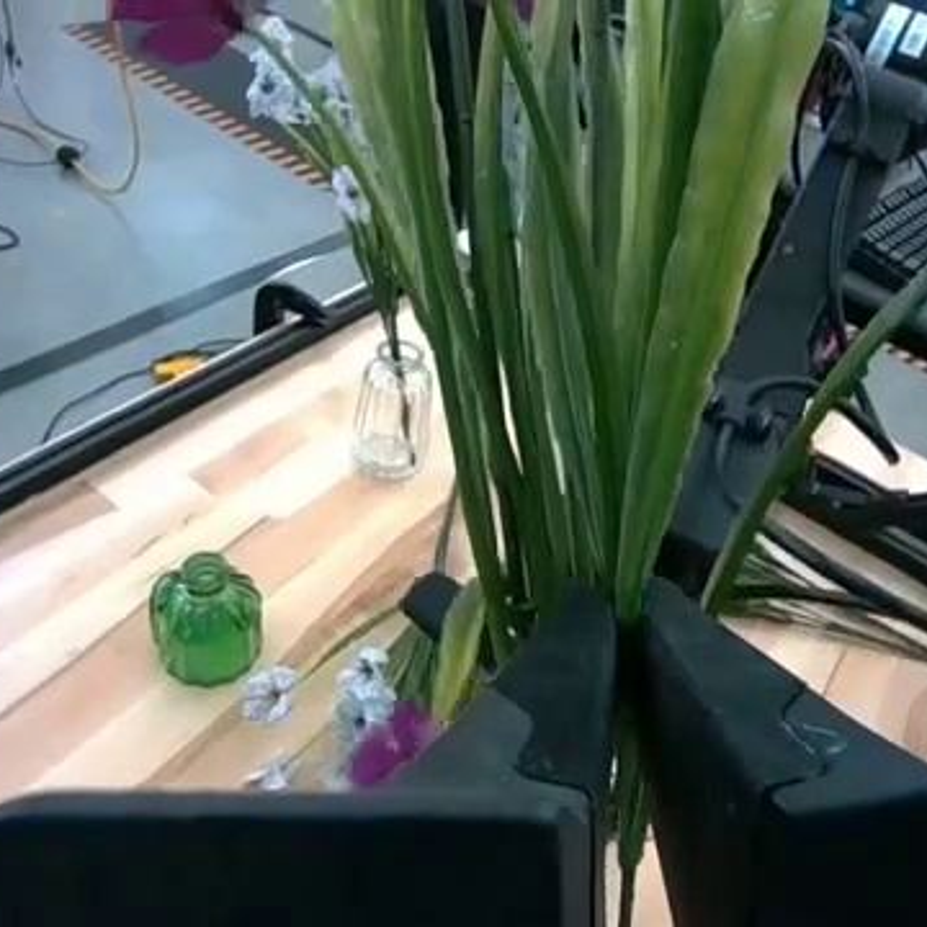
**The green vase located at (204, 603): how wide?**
63 mm

